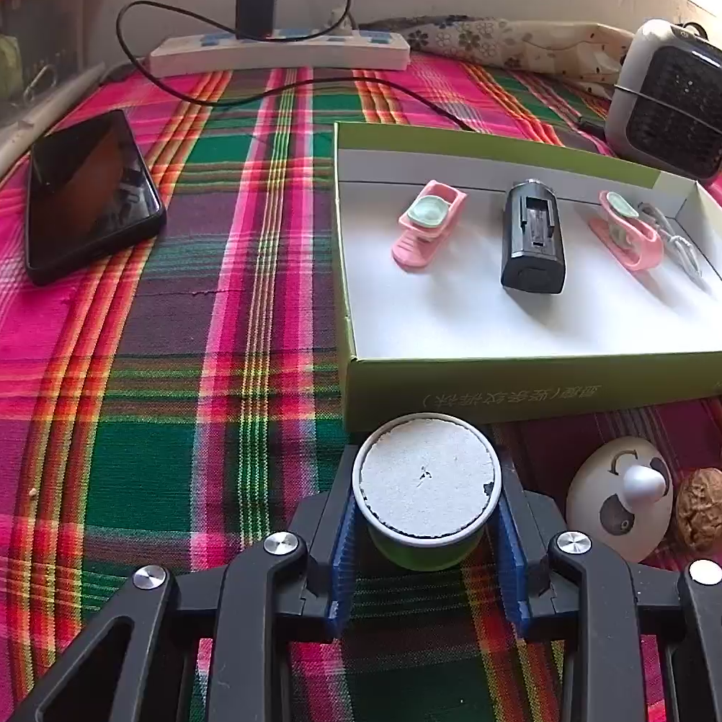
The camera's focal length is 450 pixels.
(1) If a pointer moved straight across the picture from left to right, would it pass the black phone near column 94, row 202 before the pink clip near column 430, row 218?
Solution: yes
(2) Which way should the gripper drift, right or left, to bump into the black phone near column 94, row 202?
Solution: left
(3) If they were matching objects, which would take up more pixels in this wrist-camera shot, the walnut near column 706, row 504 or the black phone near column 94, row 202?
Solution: the walnut
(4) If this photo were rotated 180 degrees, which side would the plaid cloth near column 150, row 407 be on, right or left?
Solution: right
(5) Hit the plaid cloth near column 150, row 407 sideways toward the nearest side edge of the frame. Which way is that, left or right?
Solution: left
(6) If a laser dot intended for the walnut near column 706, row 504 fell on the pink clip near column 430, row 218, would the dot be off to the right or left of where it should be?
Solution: left
